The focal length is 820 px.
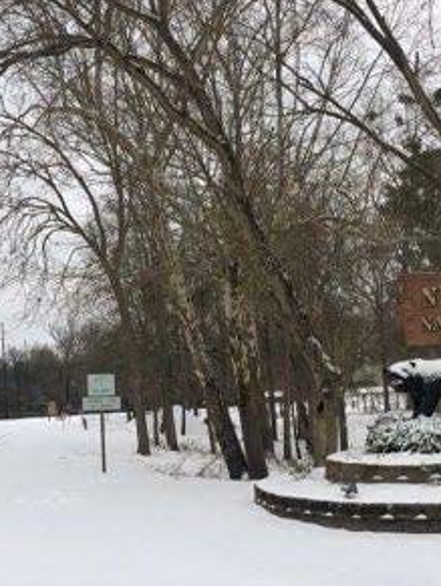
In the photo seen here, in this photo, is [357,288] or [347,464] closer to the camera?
[347,464]

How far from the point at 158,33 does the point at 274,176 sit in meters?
4.86

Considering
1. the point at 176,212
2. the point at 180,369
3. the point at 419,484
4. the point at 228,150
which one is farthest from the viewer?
the point at 180,369

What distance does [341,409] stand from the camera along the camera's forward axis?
1846 centimetres

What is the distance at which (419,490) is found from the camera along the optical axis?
346 inches

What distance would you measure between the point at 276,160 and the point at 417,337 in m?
5.57

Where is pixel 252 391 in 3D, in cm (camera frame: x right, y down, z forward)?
(62, 189, 1559)

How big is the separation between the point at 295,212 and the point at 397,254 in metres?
11.2

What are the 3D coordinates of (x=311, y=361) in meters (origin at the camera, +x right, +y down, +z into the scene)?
(1.41, 1.06, 12.64)

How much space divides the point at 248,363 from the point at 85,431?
25100mm

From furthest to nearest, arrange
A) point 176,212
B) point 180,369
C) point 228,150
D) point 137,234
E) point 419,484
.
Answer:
point 180,369, point 137,234, point 176,212, point 228,150, point 419,484

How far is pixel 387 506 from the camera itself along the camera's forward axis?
8331mm

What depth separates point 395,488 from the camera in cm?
908

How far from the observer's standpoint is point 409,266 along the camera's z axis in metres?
30.2

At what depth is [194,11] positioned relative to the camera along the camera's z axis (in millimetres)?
13496

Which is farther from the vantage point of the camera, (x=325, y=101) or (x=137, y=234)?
(x=137, y=234)

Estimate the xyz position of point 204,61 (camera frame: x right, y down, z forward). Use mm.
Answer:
(-248, -4068, 15550)

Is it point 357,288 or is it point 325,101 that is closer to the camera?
point 325,101

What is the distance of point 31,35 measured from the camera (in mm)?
13950

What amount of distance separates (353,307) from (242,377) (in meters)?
10.6

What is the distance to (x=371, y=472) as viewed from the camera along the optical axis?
9669mm

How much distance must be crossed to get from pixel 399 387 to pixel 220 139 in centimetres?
462

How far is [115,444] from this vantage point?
1173 inches
